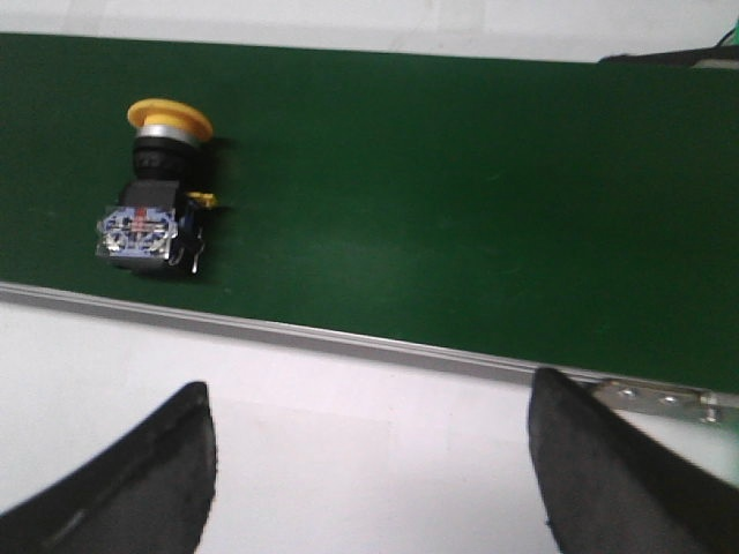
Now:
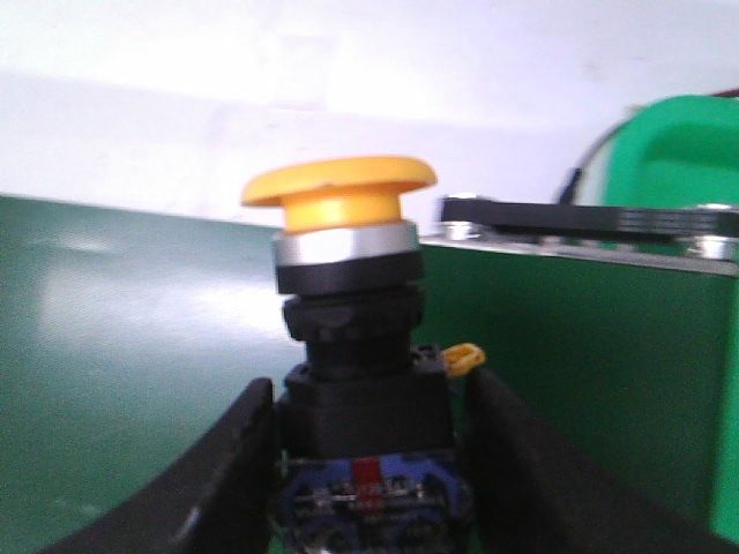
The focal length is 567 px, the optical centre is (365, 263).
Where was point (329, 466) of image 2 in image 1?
on the gripper
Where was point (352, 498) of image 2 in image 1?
moved
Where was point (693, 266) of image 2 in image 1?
out of view
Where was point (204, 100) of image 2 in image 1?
[406, 26]
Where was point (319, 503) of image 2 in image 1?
on the gripper
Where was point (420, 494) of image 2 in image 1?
on the gripper
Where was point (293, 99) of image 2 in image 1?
[478, 22]
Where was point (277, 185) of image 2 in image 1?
moved
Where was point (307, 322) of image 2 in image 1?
moved
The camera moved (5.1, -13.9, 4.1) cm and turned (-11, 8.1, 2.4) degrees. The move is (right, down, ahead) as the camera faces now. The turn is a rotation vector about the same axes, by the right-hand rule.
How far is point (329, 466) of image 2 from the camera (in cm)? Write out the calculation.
In image 1: it moves with the camera, so can't triangulate
Depth: about 9.3 cm
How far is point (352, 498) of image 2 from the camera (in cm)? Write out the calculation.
In image 1: it moved, so can't triangulate
Depth: about 9.0 cm
